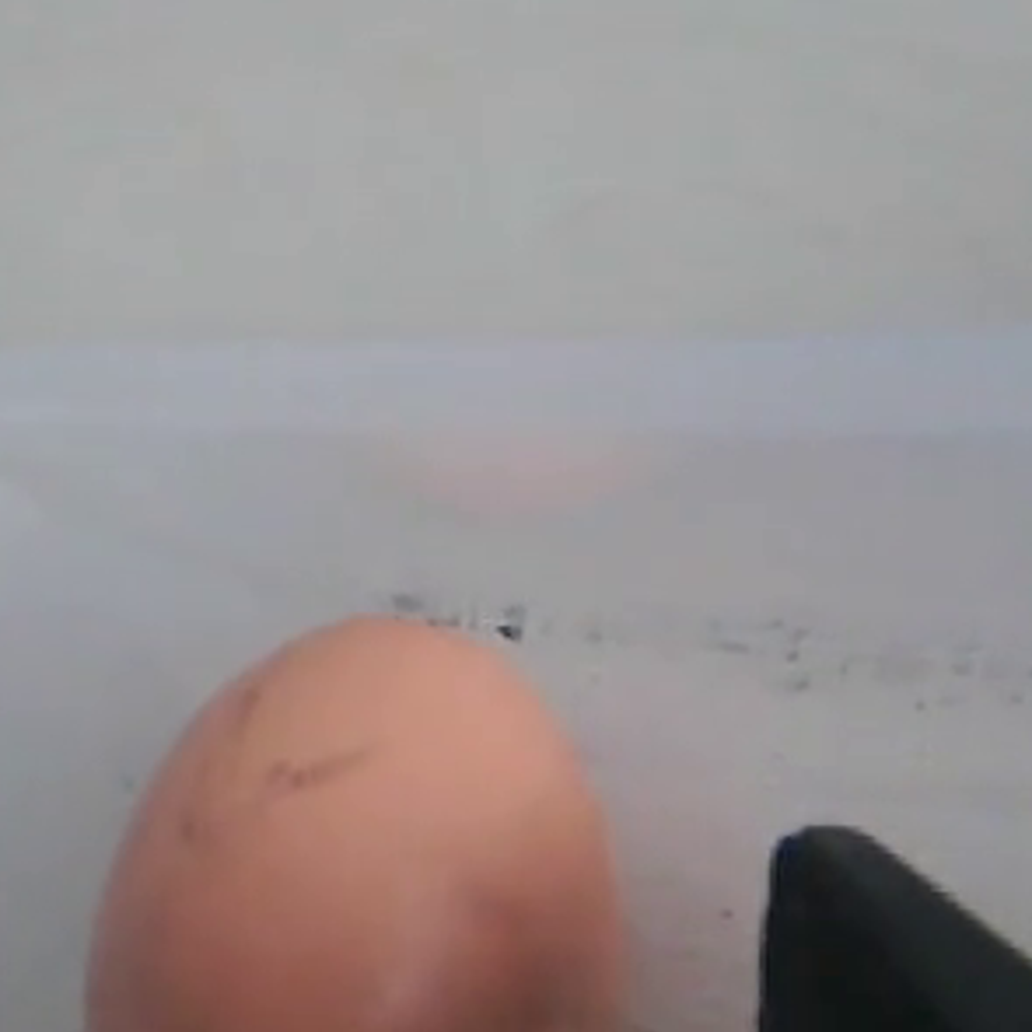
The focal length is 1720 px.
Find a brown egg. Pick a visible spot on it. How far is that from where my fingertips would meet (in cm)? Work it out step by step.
Where the fingertips would meet: pixel (360, 976), depth ≈ 12.0 cm
Brown egg: pixel (348, 991), depth ≈ 12.2 cm
Ahead = object depth − fingertip depth = 12.2 − 12.0 = 0.2 cm
Right of the fingertips ≈ -0.1 cm
Down from the fingertips ≈ 0.1 cm
Distance = √(ahead² + right² + down²) = √(0.2² + (-0.1)² + 0.1²) = 0.2 cm
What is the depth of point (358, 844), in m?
0.125
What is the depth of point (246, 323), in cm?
20.7
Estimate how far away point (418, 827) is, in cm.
12.5
